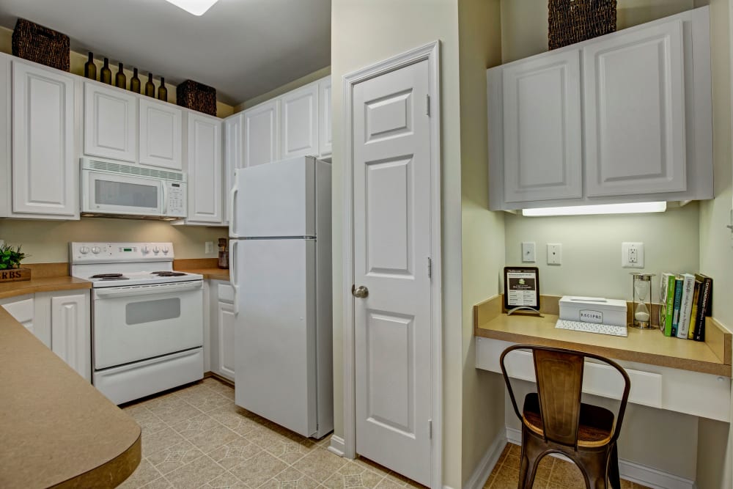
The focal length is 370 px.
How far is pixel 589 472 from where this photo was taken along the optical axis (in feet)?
4.22

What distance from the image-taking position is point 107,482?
17.7 inches

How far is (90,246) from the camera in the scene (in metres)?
2.95

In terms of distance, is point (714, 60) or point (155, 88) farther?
point (155, 88)

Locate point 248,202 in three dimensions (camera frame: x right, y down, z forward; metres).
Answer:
(-0.80, -0.28, 2.48)

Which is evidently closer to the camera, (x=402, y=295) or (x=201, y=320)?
(x=402, y=295)

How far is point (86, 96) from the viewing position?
272 centimetres

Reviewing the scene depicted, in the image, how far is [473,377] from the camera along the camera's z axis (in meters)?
1.77

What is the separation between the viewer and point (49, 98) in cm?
255

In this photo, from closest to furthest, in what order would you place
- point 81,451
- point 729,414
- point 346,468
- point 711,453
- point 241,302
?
point 81,451, point 729,414, point 711,453, point 346,468, point 241,302

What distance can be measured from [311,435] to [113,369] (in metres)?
1.54

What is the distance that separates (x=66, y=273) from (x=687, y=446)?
4.08 meters

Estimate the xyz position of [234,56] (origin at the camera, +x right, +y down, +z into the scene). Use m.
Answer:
(-1.06, -1.51, 2.95)

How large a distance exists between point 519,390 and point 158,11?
3272 mm

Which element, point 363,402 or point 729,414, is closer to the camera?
point 729,414

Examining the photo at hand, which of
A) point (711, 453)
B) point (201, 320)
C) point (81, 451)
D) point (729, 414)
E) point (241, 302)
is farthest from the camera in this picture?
point (201, 320)

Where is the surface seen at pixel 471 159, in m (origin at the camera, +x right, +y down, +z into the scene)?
(0.50, -0.40, 1.75)

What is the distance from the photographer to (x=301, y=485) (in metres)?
1.81

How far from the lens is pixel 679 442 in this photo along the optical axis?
5.69 ft

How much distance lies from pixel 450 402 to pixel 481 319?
1.36 ft

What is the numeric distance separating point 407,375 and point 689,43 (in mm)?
1841

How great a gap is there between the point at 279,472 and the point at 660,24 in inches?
107

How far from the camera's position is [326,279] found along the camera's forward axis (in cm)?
230
